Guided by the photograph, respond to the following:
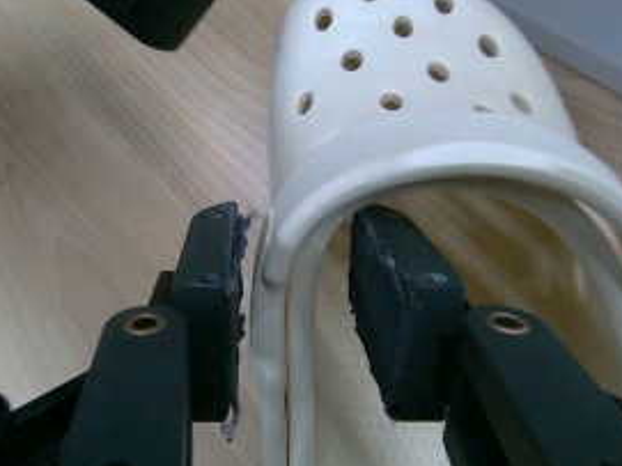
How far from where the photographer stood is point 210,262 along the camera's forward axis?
81 millimetres

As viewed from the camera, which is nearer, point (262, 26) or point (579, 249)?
point (579, 249)

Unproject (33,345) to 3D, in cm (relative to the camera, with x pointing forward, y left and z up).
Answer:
(19.5, 11.4, -4.6)

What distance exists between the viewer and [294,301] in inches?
3.80

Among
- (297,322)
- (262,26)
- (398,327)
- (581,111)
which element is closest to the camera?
(398,327)

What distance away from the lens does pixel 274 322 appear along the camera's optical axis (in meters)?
0.096

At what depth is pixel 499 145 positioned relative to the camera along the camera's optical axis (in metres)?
0.086

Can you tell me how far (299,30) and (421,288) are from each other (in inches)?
4.72

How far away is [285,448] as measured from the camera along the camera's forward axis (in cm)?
11.3

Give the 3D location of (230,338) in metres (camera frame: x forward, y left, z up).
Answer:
(0.077, 0.013, -0.016)

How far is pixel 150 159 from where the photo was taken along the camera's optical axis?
0.745 ft

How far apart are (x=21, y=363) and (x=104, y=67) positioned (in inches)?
6.13

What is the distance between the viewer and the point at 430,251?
85mm

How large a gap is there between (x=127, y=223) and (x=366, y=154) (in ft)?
0.506

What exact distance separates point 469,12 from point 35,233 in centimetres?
19.8

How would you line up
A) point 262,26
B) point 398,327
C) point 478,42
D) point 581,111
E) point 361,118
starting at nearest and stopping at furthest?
1. point 398,327
2. point 361,118
3. point 478,42
4. point 581,111
5. point 262,26

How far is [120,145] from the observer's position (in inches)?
9.15

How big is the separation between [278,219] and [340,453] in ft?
0.360

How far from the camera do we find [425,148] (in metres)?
0.086

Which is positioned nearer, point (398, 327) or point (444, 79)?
point (398, 327)

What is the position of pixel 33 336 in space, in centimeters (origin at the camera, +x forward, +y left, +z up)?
(19.6, 11.5, -4.3)

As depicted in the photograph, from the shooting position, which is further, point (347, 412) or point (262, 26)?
point (262, 26)

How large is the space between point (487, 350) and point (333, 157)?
43mm
